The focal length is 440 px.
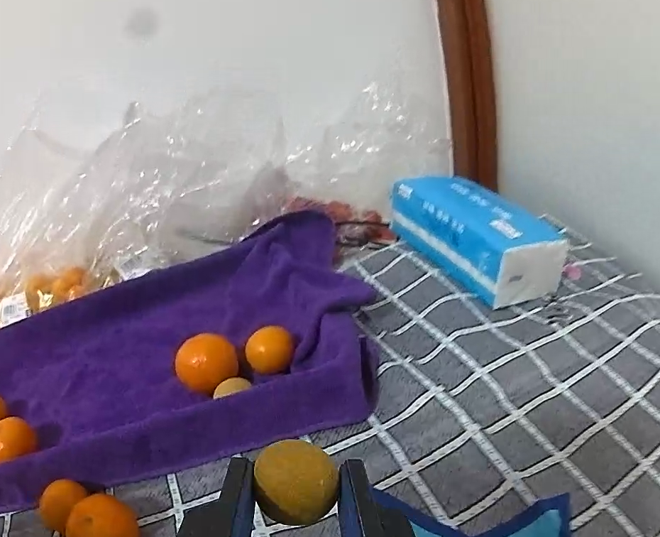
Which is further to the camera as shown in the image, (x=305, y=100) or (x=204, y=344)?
(x=305, y=100)

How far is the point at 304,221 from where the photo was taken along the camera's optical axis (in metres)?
0.437

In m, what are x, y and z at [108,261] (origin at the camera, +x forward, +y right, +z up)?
(0.412, -0.227, 0.016)

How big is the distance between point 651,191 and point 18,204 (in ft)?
2.284

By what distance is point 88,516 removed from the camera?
17.0 cm

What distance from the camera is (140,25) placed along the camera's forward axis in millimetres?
439

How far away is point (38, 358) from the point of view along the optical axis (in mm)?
342

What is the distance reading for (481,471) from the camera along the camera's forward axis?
20.2 cm

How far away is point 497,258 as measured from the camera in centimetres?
31.0

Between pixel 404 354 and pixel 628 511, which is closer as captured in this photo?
pixel 628 511

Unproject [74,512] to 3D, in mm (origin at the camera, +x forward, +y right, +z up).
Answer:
(172, -134, -121)

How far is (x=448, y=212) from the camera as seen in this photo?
1.187 feet

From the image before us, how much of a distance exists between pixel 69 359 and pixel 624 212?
607 millimetres

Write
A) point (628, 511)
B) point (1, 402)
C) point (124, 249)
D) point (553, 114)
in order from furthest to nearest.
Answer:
1. point (553, 114)
2. point (124, 249)
3. point (1, 402)
4. point (628, 511)

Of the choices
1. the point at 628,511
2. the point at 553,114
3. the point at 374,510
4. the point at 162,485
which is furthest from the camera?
the point at 553,114

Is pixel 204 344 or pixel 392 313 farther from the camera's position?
pixel 392 313

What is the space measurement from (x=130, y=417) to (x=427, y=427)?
7.86 inches

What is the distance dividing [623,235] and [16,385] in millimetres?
662

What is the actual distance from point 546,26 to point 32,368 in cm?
69.0

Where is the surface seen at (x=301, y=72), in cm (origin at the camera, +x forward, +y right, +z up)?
(53.9, -3.2, 26.3)

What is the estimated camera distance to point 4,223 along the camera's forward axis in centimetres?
39.6

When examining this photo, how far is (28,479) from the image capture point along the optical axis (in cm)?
19.7

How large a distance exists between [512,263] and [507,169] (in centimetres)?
36.0
